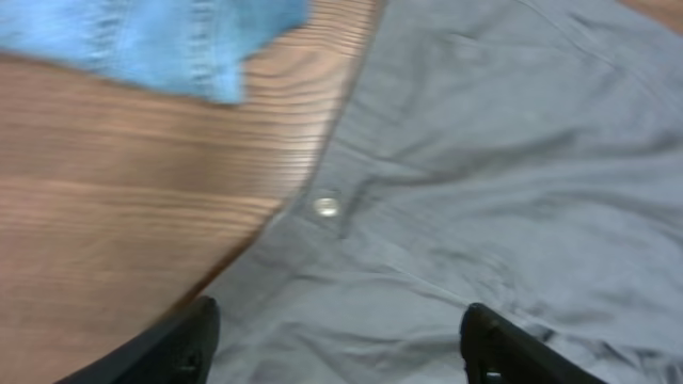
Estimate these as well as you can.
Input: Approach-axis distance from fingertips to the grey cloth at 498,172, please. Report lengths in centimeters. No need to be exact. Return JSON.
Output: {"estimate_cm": 22}
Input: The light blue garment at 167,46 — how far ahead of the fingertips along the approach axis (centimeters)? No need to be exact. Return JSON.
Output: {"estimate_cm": 18}
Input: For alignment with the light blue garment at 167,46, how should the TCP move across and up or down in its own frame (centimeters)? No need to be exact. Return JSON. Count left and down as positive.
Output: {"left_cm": 12, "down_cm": -6}
